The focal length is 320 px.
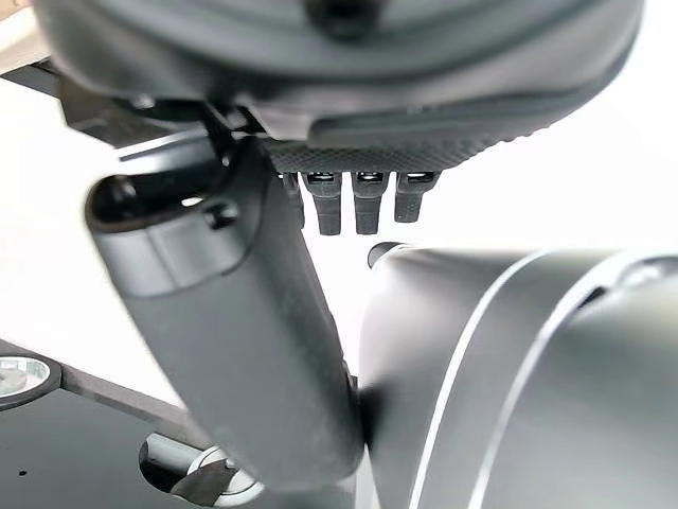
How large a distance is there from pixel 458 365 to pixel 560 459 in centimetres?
2.0

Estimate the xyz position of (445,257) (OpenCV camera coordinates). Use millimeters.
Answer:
(27, -2, 79)

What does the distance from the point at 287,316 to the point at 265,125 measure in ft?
0.161

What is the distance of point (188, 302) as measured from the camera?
71 millimetres

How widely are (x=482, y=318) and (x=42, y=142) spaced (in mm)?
854

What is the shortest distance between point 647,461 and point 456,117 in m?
0.084

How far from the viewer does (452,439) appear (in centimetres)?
5.7

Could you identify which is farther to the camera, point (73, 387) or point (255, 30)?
point (73, 387)

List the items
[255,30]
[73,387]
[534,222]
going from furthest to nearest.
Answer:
1. [73,387]
2. [534,222]
3. [255,30]

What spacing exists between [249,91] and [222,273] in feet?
0.114

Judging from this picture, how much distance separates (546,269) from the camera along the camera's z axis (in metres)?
0.067

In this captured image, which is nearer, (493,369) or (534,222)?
(493,369)

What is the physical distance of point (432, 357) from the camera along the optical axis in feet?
0.219

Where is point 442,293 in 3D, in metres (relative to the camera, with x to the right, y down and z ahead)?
(0.025, 0.007, 0.075)

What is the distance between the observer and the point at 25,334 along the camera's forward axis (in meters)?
0.691

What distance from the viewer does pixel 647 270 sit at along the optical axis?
0.063 m

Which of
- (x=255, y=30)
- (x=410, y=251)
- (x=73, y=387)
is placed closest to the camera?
(x=255, y=30)

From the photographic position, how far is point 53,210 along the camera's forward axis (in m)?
0.636

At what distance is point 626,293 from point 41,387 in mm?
878

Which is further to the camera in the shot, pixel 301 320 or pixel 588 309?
pixel 301 320

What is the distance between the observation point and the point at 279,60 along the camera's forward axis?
0.157 ft

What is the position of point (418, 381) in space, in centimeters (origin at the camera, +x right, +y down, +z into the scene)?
(1.7, 2.5, 6.7)

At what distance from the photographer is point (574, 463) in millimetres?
49
